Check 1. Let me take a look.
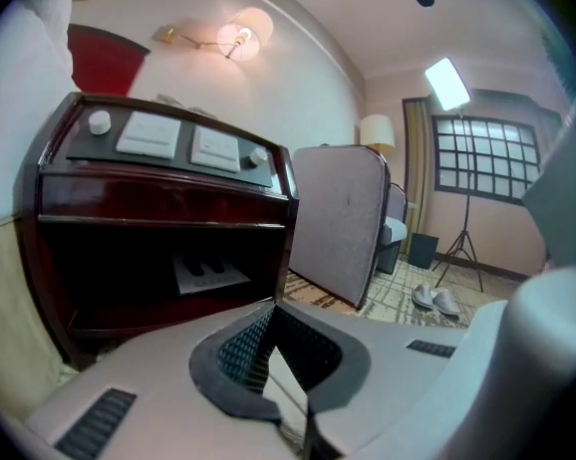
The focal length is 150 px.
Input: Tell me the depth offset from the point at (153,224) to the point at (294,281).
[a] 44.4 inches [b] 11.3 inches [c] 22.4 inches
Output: c
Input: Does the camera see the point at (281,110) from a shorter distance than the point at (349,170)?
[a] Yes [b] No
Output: b
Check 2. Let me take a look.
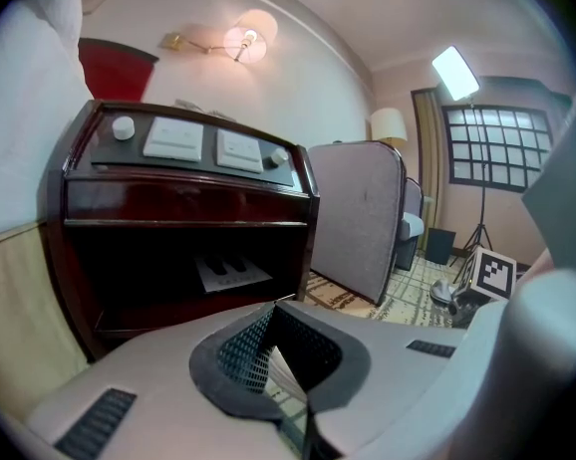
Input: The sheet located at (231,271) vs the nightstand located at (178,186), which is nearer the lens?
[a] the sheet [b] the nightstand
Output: b
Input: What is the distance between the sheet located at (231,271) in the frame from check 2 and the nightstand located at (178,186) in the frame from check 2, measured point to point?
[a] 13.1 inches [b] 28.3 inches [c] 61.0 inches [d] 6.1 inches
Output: a
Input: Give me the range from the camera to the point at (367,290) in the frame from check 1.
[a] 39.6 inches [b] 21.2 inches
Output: b
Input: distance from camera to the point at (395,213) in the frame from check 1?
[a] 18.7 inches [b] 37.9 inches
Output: b
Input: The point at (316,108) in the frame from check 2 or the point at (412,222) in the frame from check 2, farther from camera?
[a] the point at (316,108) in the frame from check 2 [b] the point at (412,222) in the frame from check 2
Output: a
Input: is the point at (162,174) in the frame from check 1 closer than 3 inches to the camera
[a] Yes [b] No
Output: b
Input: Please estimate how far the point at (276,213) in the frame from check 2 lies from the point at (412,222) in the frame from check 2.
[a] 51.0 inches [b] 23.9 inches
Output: b
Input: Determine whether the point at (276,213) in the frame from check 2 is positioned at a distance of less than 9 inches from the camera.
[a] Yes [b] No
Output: b
